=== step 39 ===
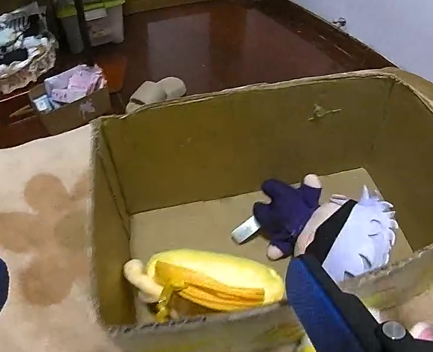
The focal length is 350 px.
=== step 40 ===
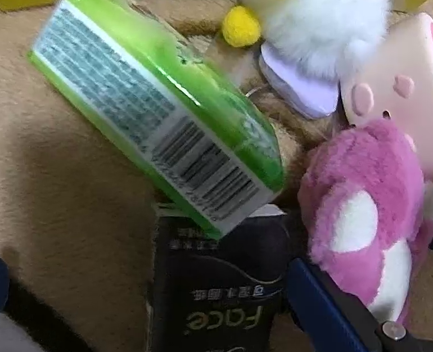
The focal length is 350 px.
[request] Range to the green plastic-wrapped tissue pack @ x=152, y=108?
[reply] 8.1 cm.
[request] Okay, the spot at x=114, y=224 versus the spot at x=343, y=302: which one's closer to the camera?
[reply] The spot at x=343, y=302.
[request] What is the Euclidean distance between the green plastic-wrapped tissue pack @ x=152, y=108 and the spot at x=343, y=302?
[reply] 7.3 cm.
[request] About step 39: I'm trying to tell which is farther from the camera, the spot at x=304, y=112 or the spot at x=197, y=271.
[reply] The spot at x=304, y=112.
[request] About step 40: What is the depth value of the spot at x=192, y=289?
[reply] 10.5 cm.
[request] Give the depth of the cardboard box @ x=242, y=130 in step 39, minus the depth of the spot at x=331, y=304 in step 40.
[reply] 16.7 cm.
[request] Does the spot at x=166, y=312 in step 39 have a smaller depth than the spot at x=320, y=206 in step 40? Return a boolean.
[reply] False
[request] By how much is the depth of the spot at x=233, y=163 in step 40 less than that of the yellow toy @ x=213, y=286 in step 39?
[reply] 10.5 cm.
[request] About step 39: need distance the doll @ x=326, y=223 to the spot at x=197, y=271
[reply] 9.5 cm.
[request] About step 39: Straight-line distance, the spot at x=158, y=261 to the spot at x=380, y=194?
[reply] 22.5 cm.
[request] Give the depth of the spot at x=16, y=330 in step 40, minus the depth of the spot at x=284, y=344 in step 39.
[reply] -10.7 cm.
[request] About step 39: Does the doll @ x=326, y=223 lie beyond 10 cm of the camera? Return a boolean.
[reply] True
